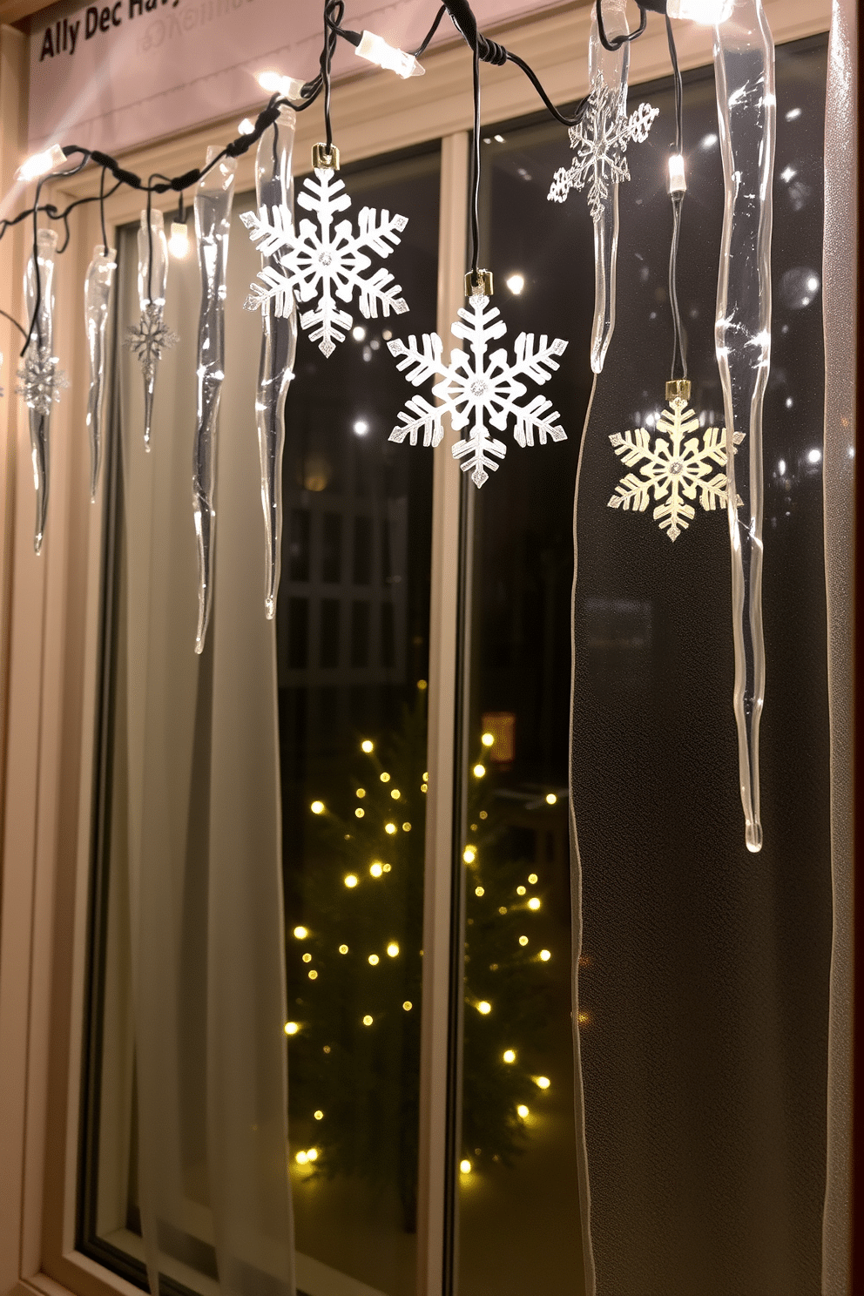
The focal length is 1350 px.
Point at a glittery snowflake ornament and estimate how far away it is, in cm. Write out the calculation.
Pixel: (326, 259)
Endpoints: (297, 197), (348, 329)
Size in pixels = √((348 - 297)² + (329 - 197)²) = 142 px
True size ≈ 6.2 cm
Depth = focal length × true size / size in pixels = 1350 × 6.2 / 142 = 58.9 cm
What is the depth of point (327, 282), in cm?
58.7
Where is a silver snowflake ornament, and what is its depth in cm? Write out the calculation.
Pixel: (478, 389)
Endpoints: (407, 380), (550, 402)
Size in pixels = √((550 - 407)² + (402 - 380)²) = 145 px
True size ≈ 6.1 cm
Depth = focal length × true size / size in pixels = 1350 × 6.1 / 145 = 56.8 cm
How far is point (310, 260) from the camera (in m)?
0.588
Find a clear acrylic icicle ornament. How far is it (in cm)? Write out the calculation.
Pixel: (275, 342)
Endpoints: (271, 618), (286, 105)
Size in pixels = √((286 - 271)² + (618 - 105)²) = 513 px
True size ≈ 23.7 cm
Depth = focal length × true size / size in pixels = 1350 × 23.7 / 513 = 62.4 cm
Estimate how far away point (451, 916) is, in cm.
81.4
